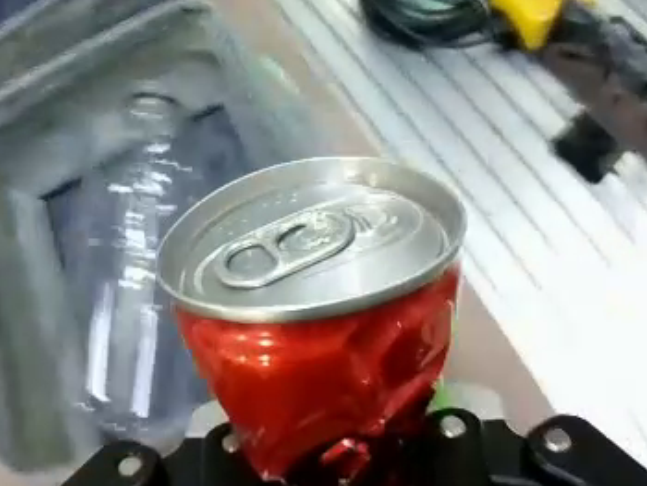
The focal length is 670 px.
depth to the spot at pixel column 43, row 363: 15in.
the crushed red can at column 318, row 322 distance from viewpoint: 4in.
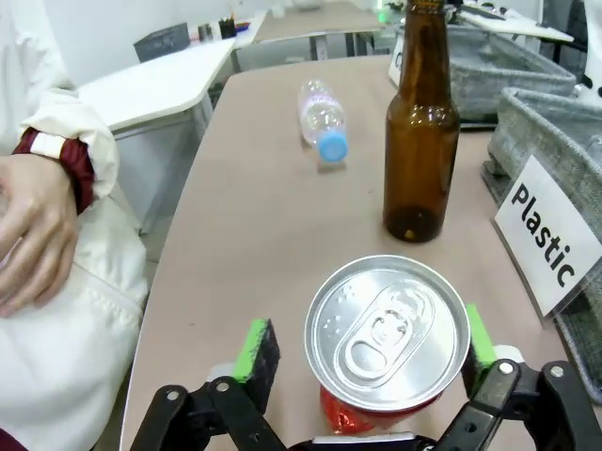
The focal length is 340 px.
depth to the spot at pixel column 168, row 40: 52in.
the upright red can at column 387, row 330 distance from viewpoint: 4in.
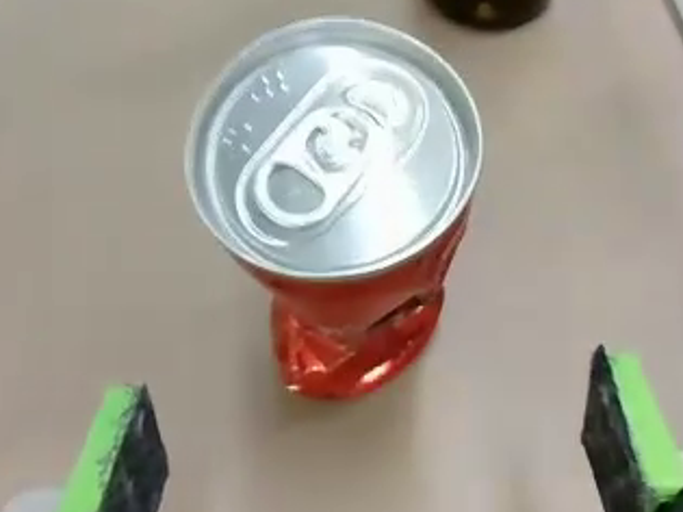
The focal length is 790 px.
depth to the spot at pixel column 462, row 53: 12in.
the spot at pixel column 467, row 504 distance from viewpoint: 9in.
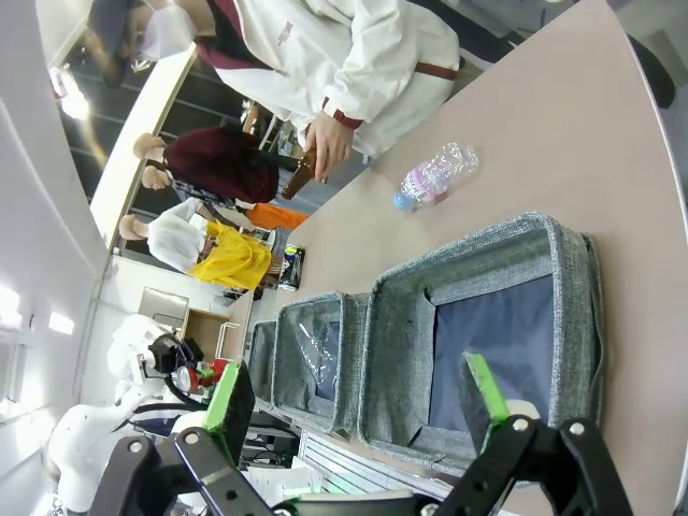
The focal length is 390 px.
depth to the dark can at column 289, row 266: 44in.
the spot at pixel column 346, row 96 distance from viewpoint: 26in.
